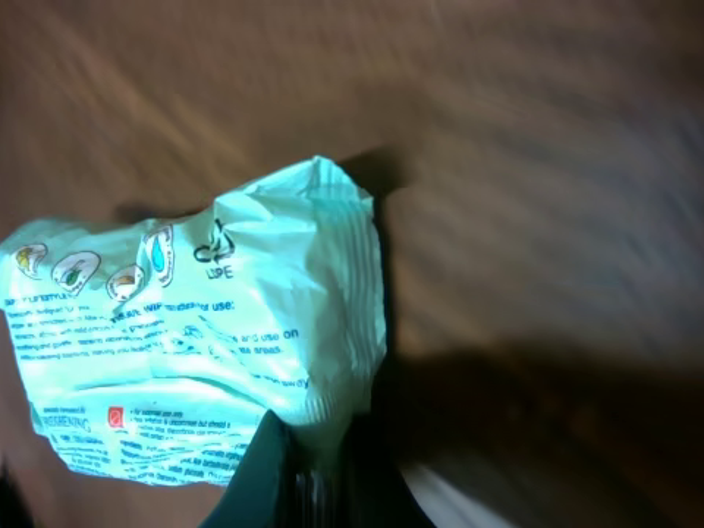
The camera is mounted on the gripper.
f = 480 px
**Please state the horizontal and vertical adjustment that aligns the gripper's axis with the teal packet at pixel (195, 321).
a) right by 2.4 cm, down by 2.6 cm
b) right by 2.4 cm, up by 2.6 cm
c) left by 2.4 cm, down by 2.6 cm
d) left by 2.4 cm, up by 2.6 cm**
d)

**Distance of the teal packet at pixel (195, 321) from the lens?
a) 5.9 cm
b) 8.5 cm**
b)

